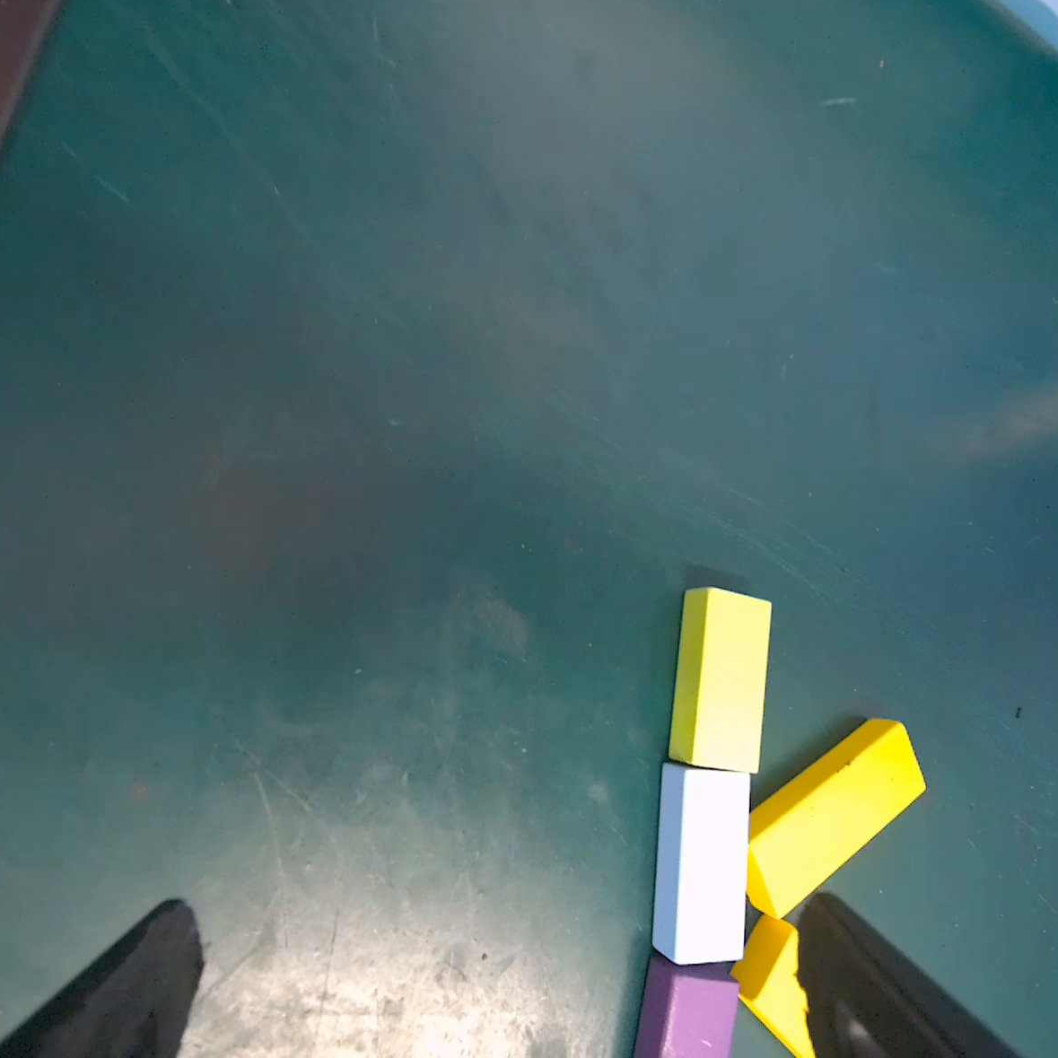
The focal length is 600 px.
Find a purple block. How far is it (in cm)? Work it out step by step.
Location: (683, 1015)
Opposite edges: (642, 1004), (735, 1020)
Apparent size = sqrt((735 - 642)^2 + (1020 - 1004)^2) = 94 px
True size ≈ 3.2 cm
Depth = focal length * true size / apparent size = 600 * 3.2 / 94 = 20.4 cm
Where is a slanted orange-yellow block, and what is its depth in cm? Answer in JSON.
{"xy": [826, 813], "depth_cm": 22.7}
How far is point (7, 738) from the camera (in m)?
0.153
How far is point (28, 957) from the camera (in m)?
0.150
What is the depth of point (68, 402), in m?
0.163
